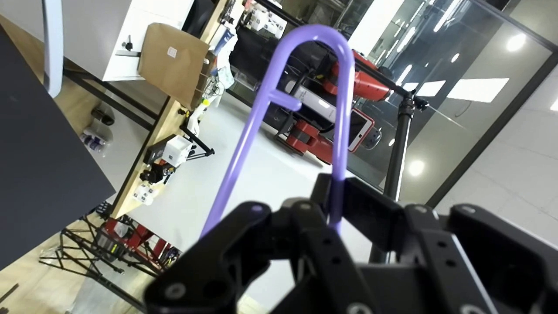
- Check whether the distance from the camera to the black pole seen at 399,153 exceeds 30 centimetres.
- yes
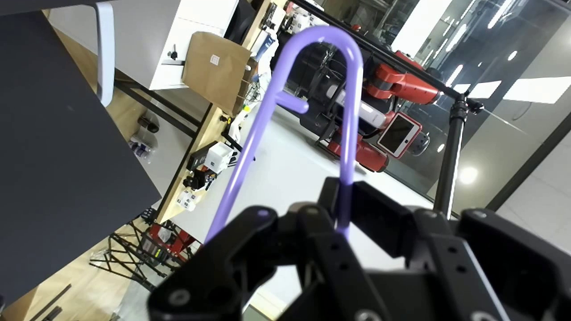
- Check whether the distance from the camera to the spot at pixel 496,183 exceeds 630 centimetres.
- no
